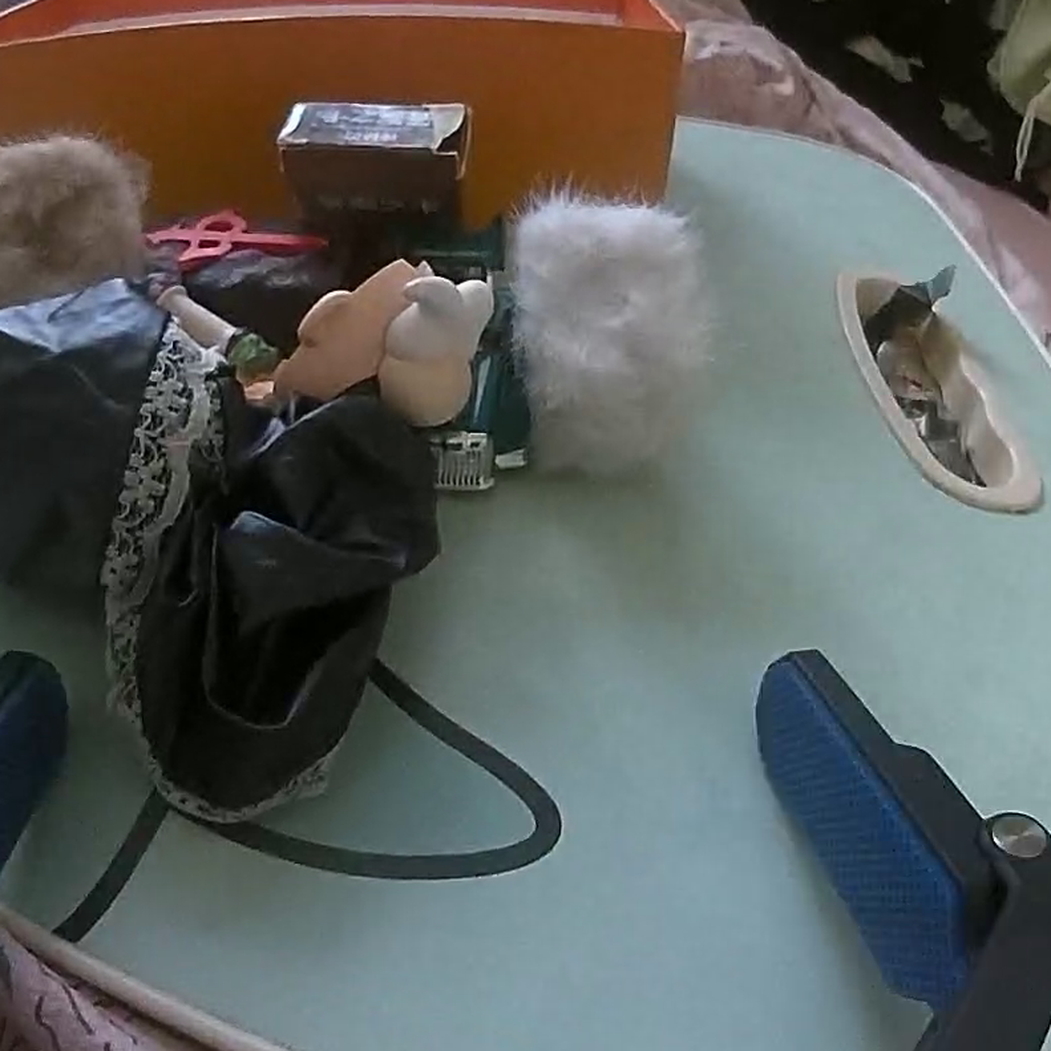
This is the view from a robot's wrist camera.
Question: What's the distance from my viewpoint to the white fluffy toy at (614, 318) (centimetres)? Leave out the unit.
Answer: 13.7

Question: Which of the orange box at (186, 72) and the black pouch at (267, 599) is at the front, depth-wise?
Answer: black pouch

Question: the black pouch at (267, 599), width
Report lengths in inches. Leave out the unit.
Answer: 1.2

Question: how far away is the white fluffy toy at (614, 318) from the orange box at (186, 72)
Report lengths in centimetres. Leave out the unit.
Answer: 14.6

